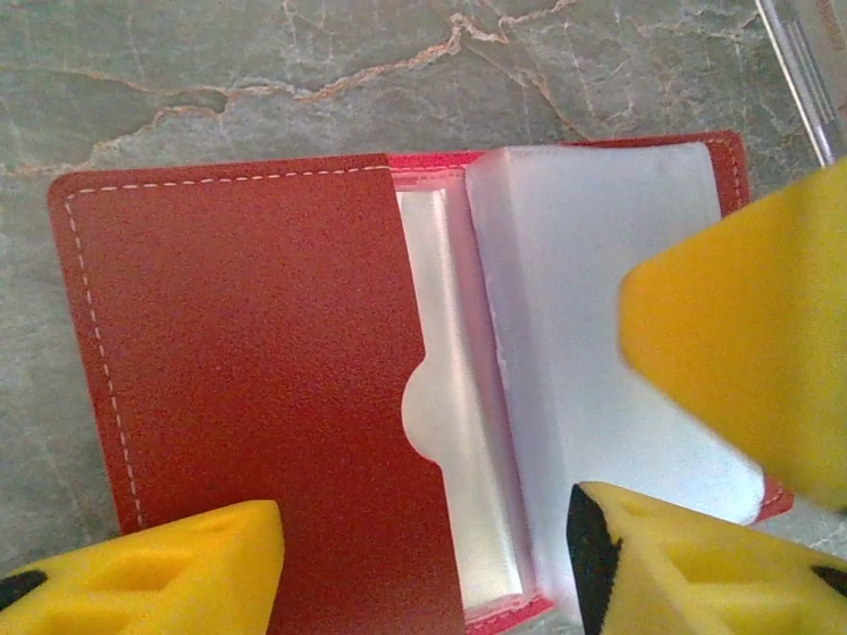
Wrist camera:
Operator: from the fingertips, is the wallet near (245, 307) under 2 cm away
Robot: No.
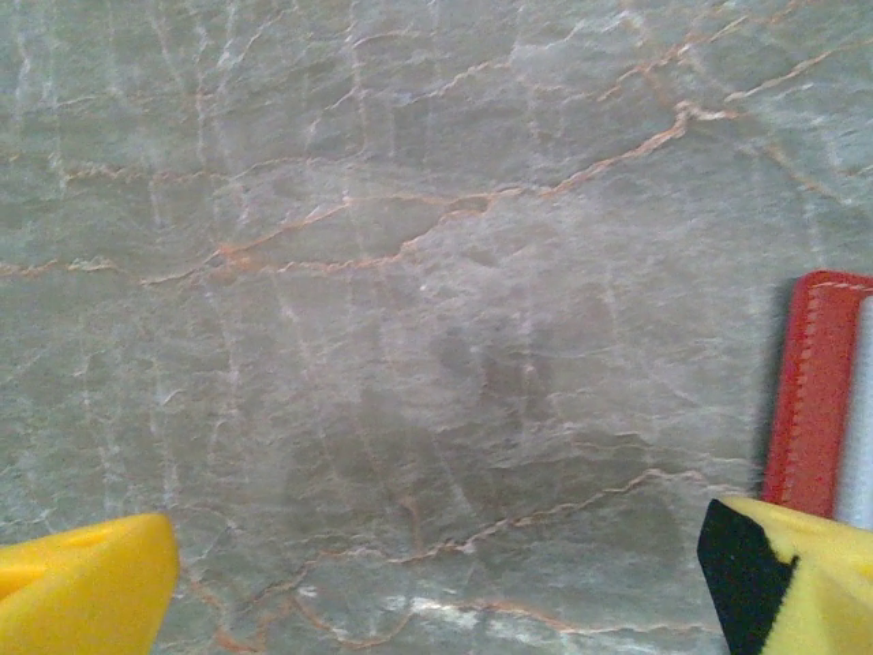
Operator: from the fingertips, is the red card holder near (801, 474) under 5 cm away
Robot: No.
